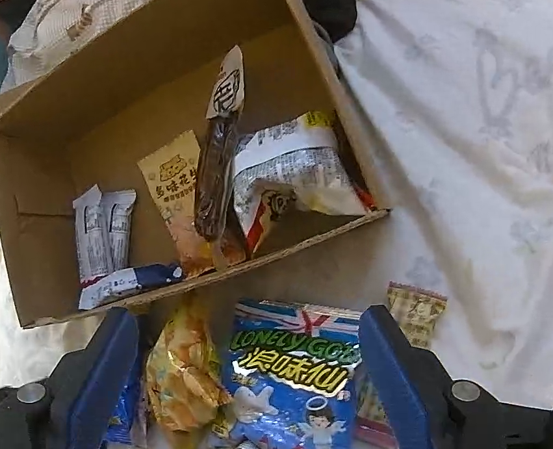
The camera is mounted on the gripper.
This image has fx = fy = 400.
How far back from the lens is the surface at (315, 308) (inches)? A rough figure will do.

9 in

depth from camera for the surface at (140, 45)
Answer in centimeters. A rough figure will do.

27 cm

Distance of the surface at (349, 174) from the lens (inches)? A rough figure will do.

9 in

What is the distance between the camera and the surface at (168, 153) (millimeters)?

317 mm

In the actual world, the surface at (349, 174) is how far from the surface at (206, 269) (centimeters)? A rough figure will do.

14 cm

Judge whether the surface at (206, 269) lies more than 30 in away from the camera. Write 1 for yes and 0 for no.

0

